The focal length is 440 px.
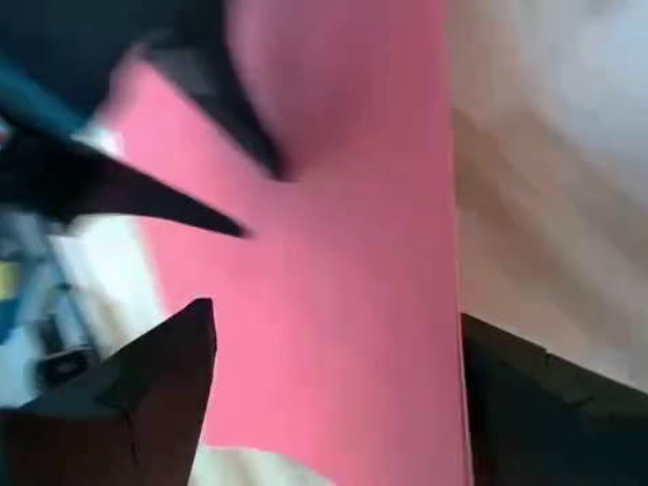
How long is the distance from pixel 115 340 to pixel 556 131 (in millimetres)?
313

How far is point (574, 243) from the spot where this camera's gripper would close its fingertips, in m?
0.072

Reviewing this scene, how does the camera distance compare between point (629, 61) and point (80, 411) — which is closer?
point (80, 411)

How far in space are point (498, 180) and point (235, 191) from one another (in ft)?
0.379

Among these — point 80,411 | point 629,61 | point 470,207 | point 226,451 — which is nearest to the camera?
point 80,411

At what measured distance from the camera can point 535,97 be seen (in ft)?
0.412

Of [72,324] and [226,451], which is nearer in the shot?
[226,451]

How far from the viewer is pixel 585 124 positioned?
0.393 ft

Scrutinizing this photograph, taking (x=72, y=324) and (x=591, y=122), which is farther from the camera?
(x=72, y=324)

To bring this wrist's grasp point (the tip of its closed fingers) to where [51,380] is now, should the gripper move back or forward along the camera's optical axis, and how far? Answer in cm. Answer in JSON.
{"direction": "forward", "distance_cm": 19.9}

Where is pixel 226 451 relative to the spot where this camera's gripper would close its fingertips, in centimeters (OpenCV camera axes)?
(-5.5, 9.9, 13.1)

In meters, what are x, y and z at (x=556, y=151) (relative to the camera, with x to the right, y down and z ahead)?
(0.062, -0.025, 0.124)

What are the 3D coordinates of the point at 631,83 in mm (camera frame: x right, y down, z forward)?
(74, -39, 113)

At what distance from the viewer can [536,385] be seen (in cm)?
6.7

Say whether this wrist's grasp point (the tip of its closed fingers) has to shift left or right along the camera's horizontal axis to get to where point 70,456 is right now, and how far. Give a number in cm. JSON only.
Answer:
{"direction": "left", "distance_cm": 2.4}

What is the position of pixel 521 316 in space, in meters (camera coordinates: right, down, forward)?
(0.058, 0.022, 0.135)

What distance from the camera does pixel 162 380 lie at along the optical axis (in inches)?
2.52

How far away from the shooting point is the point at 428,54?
14.2 centimetres

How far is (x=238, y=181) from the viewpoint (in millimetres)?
201

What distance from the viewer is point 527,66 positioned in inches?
4.95

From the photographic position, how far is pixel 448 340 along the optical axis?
90 mm

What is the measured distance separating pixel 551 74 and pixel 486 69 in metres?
0.017

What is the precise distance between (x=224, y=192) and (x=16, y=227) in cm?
9.7

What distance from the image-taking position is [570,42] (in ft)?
0.391

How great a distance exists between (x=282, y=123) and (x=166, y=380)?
137 mm

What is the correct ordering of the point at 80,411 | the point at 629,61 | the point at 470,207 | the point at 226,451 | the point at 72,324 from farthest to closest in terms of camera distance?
the point at 72,324 > the point at 226,451 > the point at 470,207 > the point at 629,61 > the point at 80,411

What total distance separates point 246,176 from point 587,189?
13.1 centimetres
